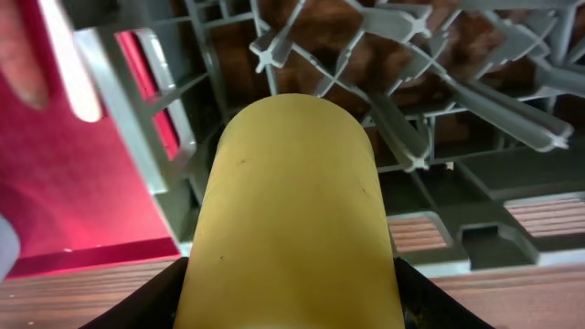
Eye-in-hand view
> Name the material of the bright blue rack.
The rack is grey-green, not bright blue.
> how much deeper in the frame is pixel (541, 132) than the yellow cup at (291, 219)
~1.8 inches
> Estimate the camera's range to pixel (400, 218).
~6.9 inches
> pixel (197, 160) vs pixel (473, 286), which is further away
pixel (473, 286)
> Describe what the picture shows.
A gripper holds a smooth yellow, cup-like object in front of a grey-green rack with prongs, with a red tray-like area to the left and a wood-look surface below.
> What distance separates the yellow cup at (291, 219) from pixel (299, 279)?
~0.6 inches
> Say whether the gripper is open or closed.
Closed around a yellow object
